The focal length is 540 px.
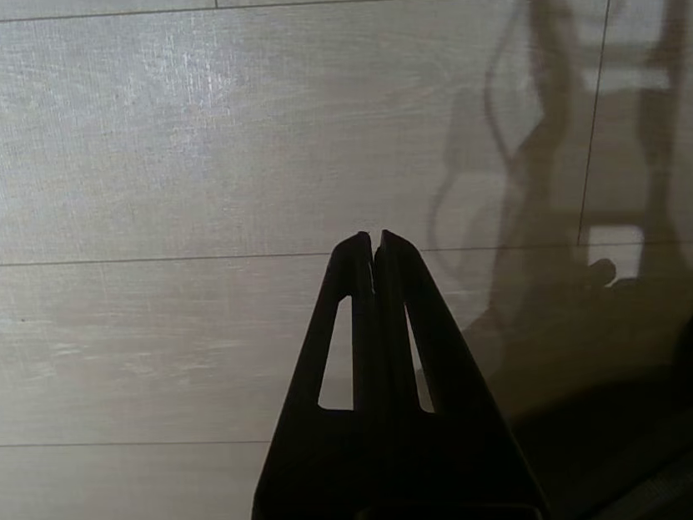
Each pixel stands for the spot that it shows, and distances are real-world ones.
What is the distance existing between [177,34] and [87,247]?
0.20 metres

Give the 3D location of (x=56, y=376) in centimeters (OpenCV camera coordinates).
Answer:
(-28.0, 11.2, 51.1)

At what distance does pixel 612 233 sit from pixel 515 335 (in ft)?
0.39

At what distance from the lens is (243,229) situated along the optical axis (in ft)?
1.51

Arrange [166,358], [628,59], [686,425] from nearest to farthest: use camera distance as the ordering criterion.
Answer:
1. [686,425]
2. [628,59]
3. [166,358]

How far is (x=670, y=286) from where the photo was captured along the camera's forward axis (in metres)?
0.48

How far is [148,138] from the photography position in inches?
17.05

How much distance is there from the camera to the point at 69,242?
463 millimetres

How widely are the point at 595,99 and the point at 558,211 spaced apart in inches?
3.53

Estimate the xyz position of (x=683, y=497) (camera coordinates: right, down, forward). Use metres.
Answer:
(0.180, 0.127, 0.293)

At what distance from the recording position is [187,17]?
0.40 m

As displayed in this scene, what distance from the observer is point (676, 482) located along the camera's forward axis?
0.988ft

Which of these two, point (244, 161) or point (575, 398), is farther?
point (575, 398)

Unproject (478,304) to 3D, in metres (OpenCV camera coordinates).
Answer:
(0.116, 0.039, 0.485)

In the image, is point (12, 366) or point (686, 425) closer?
point (686, 425)

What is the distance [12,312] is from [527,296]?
0.47 metres

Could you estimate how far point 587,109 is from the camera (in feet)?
1.41

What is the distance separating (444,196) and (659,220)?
0.589ft

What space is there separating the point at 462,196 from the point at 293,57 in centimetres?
17.3

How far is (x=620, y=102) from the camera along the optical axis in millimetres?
426

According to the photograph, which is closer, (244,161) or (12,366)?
(244,161)

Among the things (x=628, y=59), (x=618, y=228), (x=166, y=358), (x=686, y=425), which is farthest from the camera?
(x=166, y=358)

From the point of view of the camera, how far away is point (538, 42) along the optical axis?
411mm
